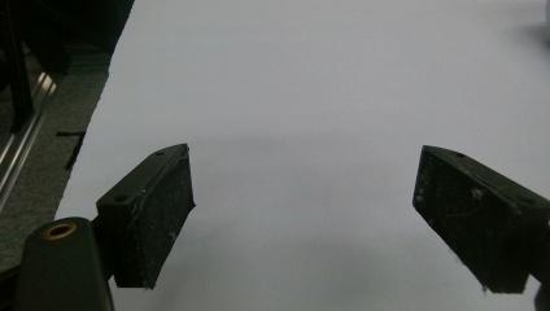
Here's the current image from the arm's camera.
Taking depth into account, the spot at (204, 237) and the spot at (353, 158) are 103 mm apart.
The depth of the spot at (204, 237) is 147 mm.
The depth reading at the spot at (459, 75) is 235 mm.
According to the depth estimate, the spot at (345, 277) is 137 mm from the camera.
